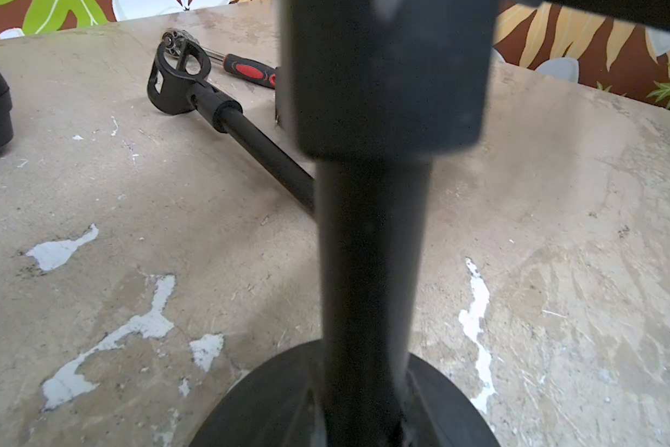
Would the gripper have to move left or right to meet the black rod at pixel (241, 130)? left
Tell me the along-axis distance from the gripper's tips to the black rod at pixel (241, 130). 17.5 cm
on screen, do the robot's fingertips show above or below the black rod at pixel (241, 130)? below
